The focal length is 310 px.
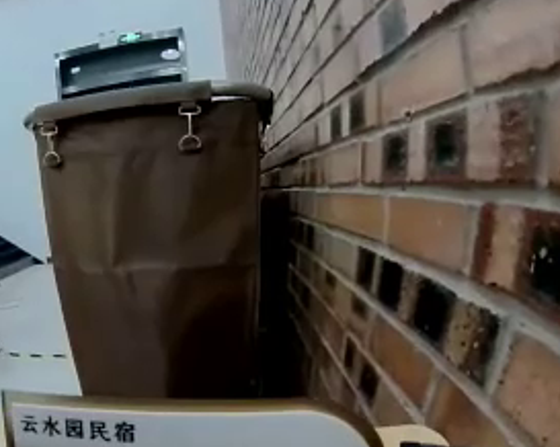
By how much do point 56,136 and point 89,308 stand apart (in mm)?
292

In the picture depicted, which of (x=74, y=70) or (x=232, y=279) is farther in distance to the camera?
(x=74, y=70)

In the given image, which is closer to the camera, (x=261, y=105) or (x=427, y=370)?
(x=427, y=370)

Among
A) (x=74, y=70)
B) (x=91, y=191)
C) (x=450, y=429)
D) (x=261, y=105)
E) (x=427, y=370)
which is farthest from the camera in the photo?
(x=74, y=70)

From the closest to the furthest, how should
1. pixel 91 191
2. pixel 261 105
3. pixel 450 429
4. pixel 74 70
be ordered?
pixel 450 429, pixel 91 191, pixel 261 105, pixel 74 70

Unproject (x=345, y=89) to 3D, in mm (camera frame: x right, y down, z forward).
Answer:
(88, -174, 413)

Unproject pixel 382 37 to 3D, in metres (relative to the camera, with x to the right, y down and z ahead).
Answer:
(0.107, -0.184, 0.305)

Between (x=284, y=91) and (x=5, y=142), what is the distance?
189.84 inches

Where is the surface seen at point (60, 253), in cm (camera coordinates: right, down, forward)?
(-37.3, 3.7, 44.4)

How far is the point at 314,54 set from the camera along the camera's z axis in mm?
516

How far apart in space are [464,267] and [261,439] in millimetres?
197

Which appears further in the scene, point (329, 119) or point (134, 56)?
point (134, 56)

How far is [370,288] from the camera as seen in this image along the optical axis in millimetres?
352

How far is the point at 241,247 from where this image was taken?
0.476m

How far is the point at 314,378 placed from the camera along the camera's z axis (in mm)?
518

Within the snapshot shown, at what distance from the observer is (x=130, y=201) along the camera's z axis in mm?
433

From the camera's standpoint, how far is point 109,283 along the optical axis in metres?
0.432

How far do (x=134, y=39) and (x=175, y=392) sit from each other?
4722mm

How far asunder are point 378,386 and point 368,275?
12.2 cm

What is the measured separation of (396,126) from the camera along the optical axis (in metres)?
0.299

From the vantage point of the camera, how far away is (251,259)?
0.486 m

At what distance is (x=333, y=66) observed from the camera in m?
0.448

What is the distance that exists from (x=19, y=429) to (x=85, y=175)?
458 millimetres
